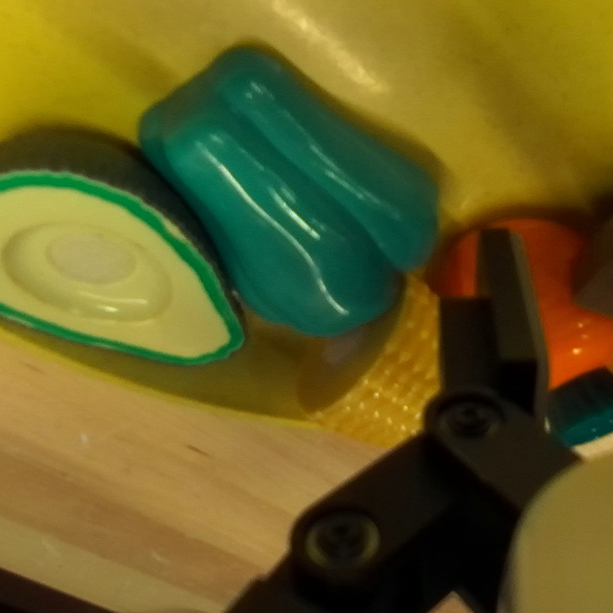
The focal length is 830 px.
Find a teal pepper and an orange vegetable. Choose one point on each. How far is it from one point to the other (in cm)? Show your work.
Teal pepper: at (314, 202), depth ~ 15.5 cm
Orange vegetable: at (583, 334), depth ~ 16.9 cm
Difference across the image ~ 5.9 cm
Depth difference = 16.9 - 15.5 = 1.4 cm
Straight-line distance = sqrt(difference across the image**2 + depth difference**2) = sqrt(5.9**2 + 1.4**2) = 6.1 cm
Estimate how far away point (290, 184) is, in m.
0.15
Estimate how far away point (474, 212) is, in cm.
18.2
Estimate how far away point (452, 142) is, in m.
0.17
